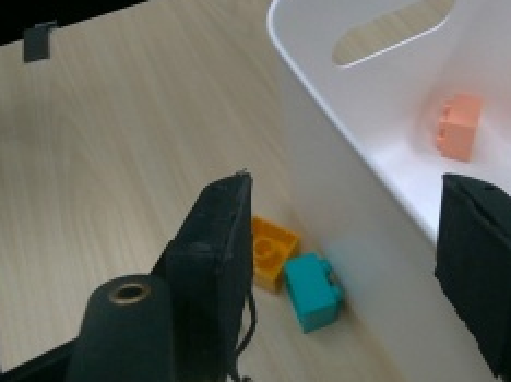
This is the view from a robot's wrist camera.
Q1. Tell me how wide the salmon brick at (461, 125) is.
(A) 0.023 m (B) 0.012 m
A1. A

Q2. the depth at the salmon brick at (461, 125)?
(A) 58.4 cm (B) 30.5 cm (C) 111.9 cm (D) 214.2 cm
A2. B

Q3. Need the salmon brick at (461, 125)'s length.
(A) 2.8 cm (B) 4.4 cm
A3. B

